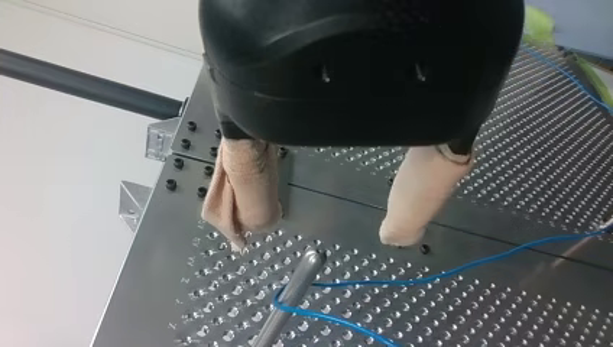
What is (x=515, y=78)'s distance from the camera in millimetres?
872

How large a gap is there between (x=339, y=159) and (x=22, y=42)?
1385mm

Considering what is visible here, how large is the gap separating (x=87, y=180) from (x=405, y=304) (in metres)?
0.924

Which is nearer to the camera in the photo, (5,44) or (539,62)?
(539,62)

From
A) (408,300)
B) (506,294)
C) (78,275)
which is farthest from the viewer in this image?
(78,275)

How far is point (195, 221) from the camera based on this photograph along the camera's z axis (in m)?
0.403

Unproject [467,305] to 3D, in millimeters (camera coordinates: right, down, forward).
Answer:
(158, 120, 447)

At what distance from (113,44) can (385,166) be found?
1.387 metres

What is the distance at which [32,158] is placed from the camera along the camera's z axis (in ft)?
3.519

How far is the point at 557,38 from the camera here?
1.116 m

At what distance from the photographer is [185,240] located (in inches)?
15.18

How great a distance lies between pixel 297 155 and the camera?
0.510 meters

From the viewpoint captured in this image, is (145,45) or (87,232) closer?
(87,232)

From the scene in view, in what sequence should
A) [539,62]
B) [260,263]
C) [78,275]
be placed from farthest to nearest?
[539,62] → [78,275] → [260,263]

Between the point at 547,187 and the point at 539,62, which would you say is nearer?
the point at 547,187

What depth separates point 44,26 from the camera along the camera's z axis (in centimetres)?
150.8

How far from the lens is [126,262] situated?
354mm

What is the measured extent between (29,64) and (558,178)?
0.729 metres

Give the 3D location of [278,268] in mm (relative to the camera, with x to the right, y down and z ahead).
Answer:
(-31, 74, 402)

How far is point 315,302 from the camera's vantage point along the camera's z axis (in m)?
0.387

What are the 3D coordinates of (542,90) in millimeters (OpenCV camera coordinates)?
(459, -192, 875)

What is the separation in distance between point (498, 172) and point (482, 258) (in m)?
0.178

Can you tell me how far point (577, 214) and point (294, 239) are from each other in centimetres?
44.2
